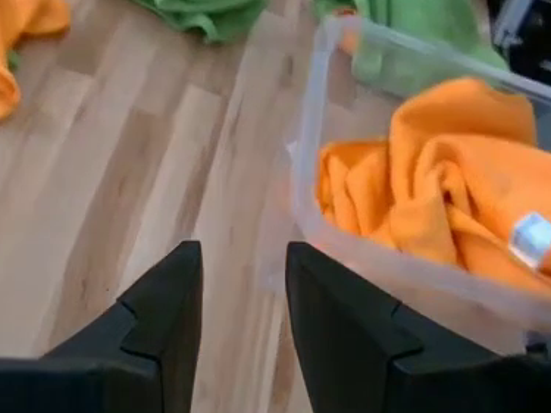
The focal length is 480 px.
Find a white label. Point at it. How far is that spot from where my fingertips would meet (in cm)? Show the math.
Where the fingertips would meet: pixel (250, 266), depth ~ 11.0 cm
White label: pixel (537, 235), depth ~ 28.0 cm
Ahead = object depth - fingertip depth = 28.0 - 11.0 = 17.0 cm
Right of the fingertips ~ 18.7 cm
Down from the fingertips ~ 1.2 cm
Straight-line distance = sqrt(ahead**2 + right**2 + down**2) = sqrt(17.0**2 + 18.7**2 + 1.2**2) = 25.3 cm
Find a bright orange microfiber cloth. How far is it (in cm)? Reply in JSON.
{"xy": [453, 193], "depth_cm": 33.0}
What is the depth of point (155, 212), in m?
0.404
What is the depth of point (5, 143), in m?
0.401
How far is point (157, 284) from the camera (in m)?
0.080
